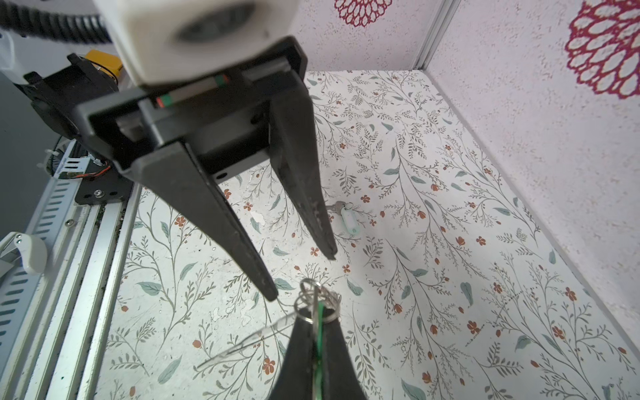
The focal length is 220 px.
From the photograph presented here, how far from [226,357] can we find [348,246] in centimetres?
21.3

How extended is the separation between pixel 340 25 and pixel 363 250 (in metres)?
0.565

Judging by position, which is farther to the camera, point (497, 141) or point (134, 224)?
point (497, 141)

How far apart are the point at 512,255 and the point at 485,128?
1.037 ft

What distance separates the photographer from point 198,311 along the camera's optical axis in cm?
29.2

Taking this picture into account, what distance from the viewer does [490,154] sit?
539mm

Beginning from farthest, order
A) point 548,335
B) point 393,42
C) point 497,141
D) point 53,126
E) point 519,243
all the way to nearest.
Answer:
point 393,42
point 497,141
point 519,243
point 548,335
point 53,126

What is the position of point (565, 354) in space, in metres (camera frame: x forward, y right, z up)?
(0.316, 0.351, -0.212)

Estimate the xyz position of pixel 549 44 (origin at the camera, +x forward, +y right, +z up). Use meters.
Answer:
(0.422, 0.440, 0.267)

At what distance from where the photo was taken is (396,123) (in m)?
0.537

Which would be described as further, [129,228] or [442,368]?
[129,228]

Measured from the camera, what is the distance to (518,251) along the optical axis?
15.55 inches

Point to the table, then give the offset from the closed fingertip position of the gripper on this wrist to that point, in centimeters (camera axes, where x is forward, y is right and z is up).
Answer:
(450, 277), offset (26.1, 21.2, -7.3)

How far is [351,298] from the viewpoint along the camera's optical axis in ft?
1.058

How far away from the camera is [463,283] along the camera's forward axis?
35.3 cm

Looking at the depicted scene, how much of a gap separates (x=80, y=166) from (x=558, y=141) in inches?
34.14

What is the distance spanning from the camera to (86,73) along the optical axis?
0.289m

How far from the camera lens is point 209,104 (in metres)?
0.095
